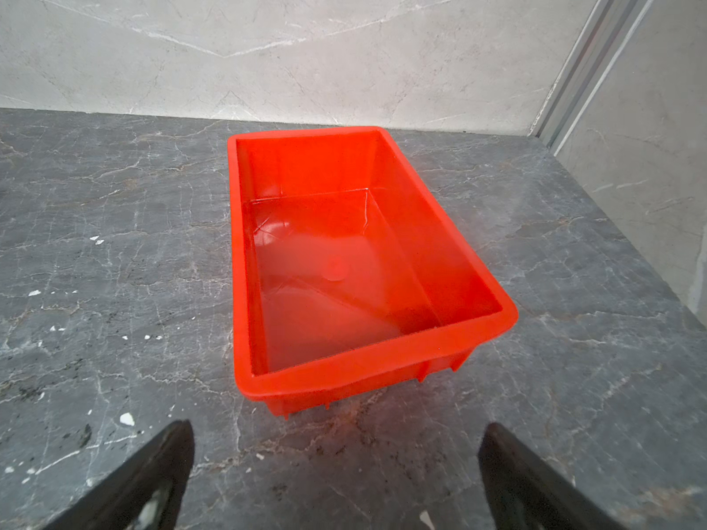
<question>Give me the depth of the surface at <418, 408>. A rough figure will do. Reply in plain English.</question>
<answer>The surface at <418, 408> lies at roughly 0.18 m from the camera.</answer>
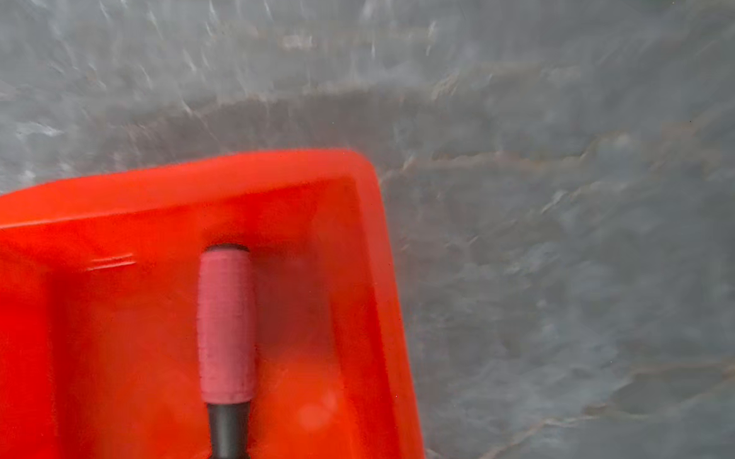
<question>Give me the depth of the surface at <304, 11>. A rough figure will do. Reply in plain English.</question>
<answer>The surface at <304, 11> lies at roughly 0.22 m from the camera.</answer>
